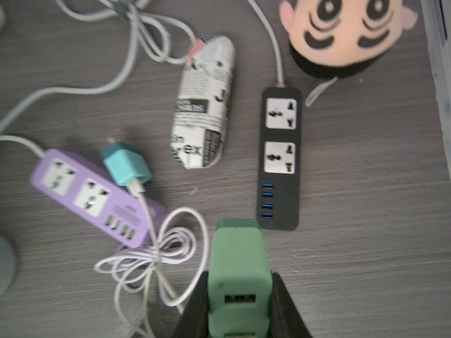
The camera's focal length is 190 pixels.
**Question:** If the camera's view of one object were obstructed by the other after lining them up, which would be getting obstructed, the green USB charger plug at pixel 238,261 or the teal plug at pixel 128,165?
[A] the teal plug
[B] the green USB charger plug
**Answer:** [A] the teal plug

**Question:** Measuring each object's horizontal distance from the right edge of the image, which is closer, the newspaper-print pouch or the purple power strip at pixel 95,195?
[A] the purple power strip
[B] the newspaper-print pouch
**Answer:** [B] the newspaper-print pouch

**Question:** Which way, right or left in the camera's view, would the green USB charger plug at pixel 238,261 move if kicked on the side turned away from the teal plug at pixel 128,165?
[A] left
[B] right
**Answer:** [A] left

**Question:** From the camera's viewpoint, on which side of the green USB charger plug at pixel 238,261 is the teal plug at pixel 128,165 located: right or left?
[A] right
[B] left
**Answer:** [B] left

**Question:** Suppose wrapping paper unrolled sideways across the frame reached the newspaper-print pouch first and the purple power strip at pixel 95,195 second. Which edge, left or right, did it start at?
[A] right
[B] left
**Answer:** [A] right

